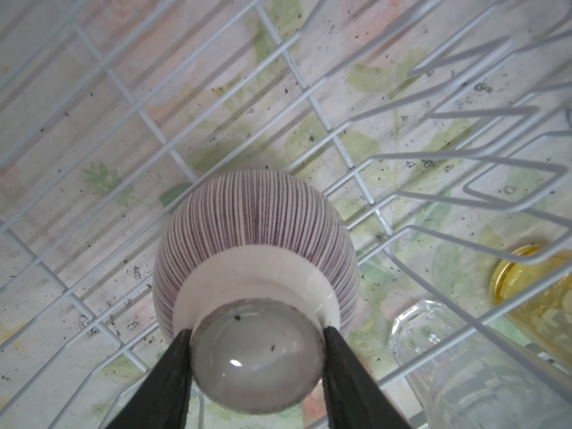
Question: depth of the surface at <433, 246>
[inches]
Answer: ~7.9 in.

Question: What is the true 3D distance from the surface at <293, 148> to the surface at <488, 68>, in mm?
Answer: ~137 mm.

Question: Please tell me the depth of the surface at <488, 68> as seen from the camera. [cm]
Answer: ~17.3 cm.

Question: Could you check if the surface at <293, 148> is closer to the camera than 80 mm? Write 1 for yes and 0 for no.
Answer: 0

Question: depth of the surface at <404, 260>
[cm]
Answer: ~19.9 cm.

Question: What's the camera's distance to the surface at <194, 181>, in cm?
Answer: ~15.7 cm.

